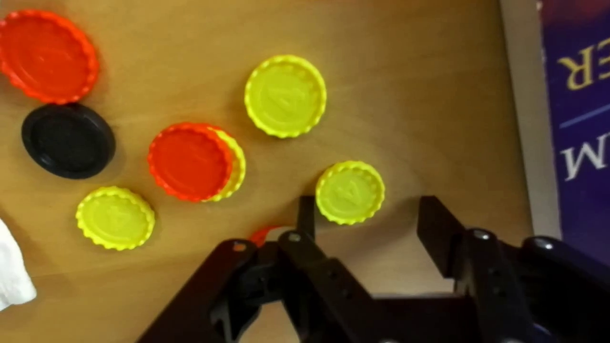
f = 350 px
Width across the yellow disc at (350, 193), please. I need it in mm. 32 millimetres
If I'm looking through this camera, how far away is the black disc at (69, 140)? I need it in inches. 5.4 inches
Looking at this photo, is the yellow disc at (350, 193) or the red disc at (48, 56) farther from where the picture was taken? The yellow disc
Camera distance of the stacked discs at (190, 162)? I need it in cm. 13.7 centimetres
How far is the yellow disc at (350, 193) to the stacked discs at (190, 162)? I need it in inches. 2.8 inches
